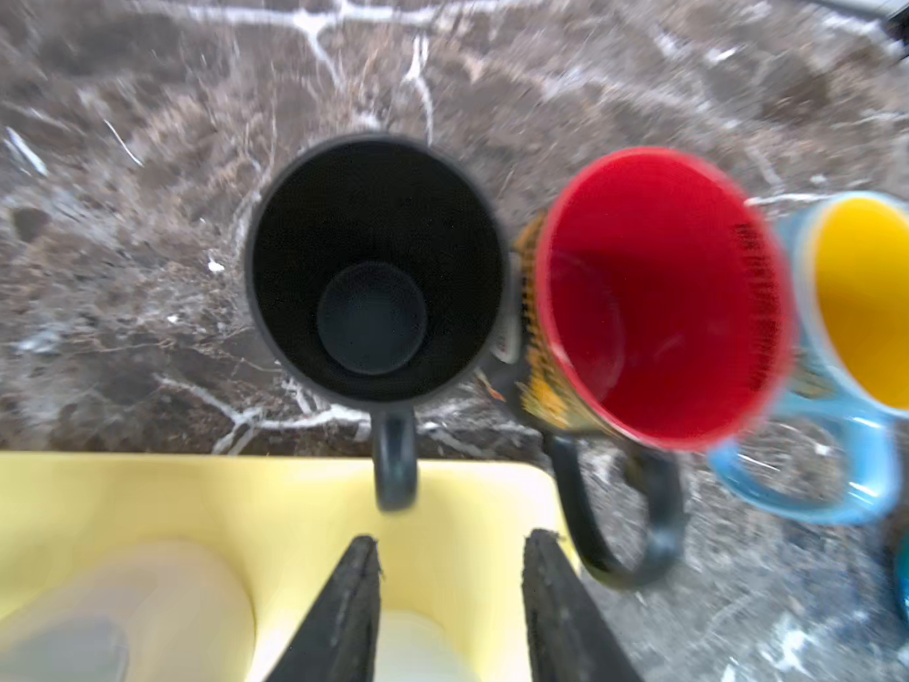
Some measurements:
Suppose you trimmed away the right half of the picture. Would most of the red-lined mug at pixel column 663, row 295 remain?
=> no
After releasing the red-lined mug at pixel column 663, row 295, which way in the camera image should the wrist move to get to the pale blue mug at pixel column 876, row 303, right or left?
=> right
If this photo were printed as a transparency, would the pale blue mug at pixel column 876, row 303 appear on the left or right when viewed face-down?
=> left
